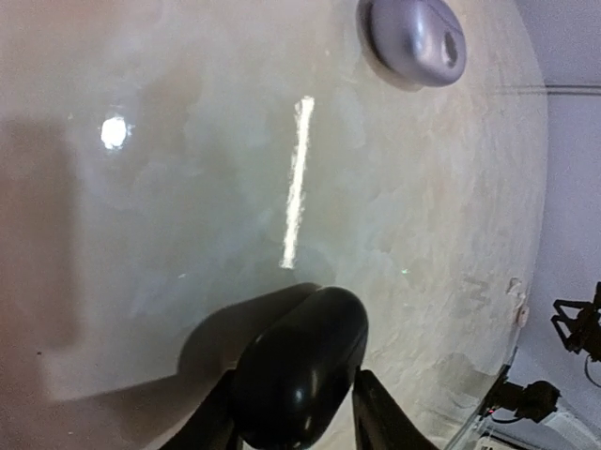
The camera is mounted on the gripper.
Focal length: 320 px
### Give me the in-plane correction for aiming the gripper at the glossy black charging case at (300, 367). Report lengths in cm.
0.0 cm to the right / 2.5 cm up.

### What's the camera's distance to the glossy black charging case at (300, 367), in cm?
7.2 cm.

